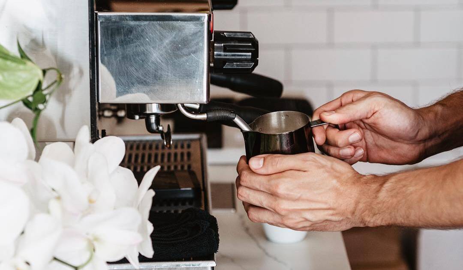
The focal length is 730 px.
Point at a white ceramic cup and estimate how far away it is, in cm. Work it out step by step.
Position in the image: (283, 234)
Edges: (264, 231), (305, 237)
Size in pixels = sqrt((305 - 264)**2 + (237 - 231)**2) = 41 px
Physical size ~ 6.4 cm
Depth = focal length * physical size / size in pixels = 730 * 6.4 / 41 = 114.0 cm
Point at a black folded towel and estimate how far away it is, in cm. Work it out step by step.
Position in the image: (183, 235)
Edges: (151, 240), (217, 230)
Size in pixels = sqrt((217 - 151)**2 + (240 - 230)**2) = 67 px
Physical size ~ 8.2 cm
Depth = focal length * physical size / size in pixels = 730 * 8.2 / 67 = 89.3 cm
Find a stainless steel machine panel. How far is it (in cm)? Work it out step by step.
Position in the image: (153, 57)
Edges: (97, 57), (208, 58)
Size in pixels = sqrt((208 - 97)**2 + (58 - 57)**2) = 111 px
Physical size ~ 12.3 cm
Depth = focal length * physical size / size in pixels = 730 * 12.3 / 111 = 80.9 cm
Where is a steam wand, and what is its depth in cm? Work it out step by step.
Position in the image: (214, 115)
Edges: (177, 106), (252, 130)
Size in pixels = sqrt((252 - 177)**2 + (130 - 106)**2) = 79 px
Physical size ~ 9.7 cm
Depth = focal length * physical size / size in pixels = 730 * 9.7 / 79 = 89.6 cm
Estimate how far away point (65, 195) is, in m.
0.656
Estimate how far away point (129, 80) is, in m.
0.813
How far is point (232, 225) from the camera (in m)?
1.211
